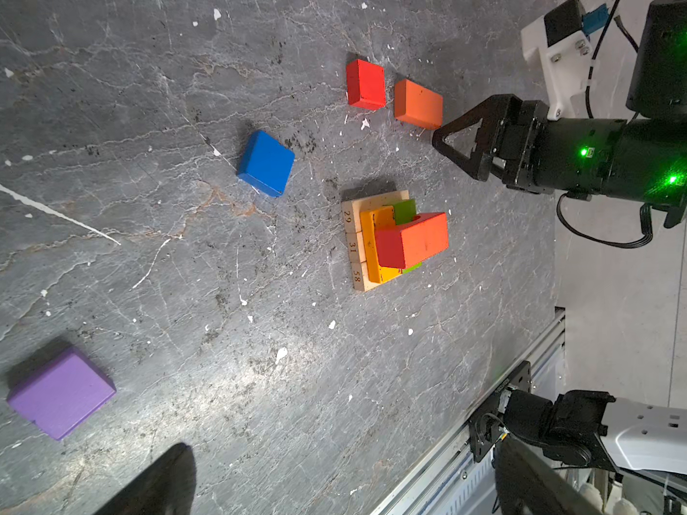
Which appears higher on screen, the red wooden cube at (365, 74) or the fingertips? In the photo, the red wooden cube at (365, 74) appears higher than the fingertips.
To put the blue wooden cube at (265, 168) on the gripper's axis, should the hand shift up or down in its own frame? Move up.
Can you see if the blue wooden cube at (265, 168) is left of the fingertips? Yes.
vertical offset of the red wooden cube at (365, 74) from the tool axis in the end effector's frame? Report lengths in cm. Shift 10.6 centimeters up.
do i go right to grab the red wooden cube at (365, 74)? Yes.
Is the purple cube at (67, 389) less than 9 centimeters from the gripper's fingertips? No.
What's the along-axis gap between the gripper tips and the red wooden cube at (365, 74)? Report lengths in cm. Close to 24.5 centimeters.
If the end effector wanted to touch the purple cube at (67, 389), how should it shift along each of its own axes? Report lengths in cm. It's 13.6 centimeters left, 3.1 centimeters down and 6.0 centimeters forward in the gripper's frame.
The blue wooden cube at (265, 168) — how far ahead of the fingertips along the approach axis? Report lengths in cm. 16.2 centimeters.
